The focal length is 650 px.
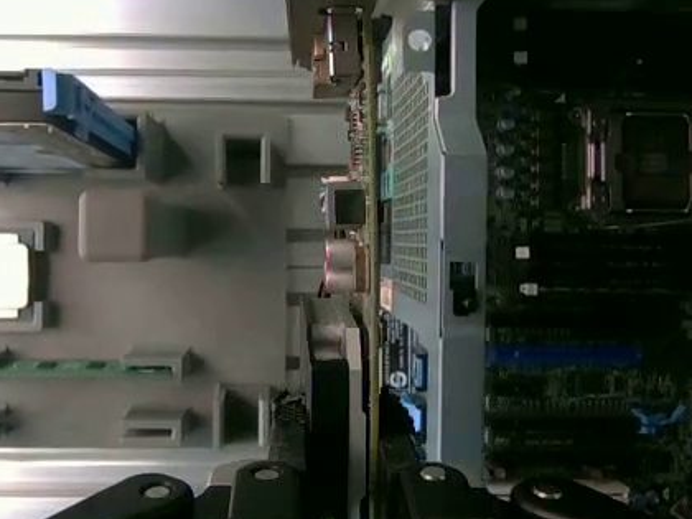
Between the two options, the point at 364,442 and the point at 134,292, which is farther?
the point at 134,292

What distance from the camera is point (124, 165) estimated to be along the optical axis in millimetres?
352

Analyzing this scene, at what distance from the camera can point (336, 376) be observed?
0.14m

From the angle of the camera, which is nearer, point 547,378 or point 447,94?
point 447,94

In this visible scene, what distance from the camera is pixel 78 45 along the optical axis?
391 millimetres

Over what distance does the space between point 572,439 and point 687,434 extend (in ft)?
0.23

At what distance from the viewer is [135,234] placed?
254 mm

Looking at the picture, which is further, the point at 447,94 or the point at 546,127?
the point at 546,127

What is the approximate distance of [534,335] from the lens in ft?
1.31

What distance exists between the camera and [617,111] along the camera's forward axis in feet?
1.30

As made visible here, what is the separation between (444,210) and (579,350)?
203mm

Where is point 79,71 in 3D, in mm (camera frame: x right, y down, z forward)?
(-166, -118, 391)

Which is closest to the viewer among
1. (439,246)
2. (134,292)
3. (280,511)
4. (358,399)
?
(280,511)

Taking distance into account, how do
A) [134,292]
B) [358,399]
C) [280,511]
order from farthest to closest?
[134,292]
[358,399]
[280,511]

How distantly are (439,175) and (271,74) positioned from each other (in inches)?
7.65

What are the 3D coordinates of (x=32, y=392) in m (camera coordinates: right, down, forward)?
(-0.191, 0.082, 0.387)

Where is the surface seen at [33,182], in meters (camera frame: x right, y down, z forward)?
(-0.191, -0.047, 0.383)

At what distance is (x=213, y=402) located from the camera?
1.181ft

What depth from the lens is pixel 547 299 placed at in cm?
39.7

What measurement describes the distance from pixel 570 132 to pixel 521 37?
6.5 centimetres

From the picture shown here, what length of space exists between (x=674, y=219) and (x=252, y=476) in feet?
1.21

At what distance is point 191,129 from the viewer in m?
0.40

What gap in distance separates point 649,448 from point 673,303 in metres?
0.09
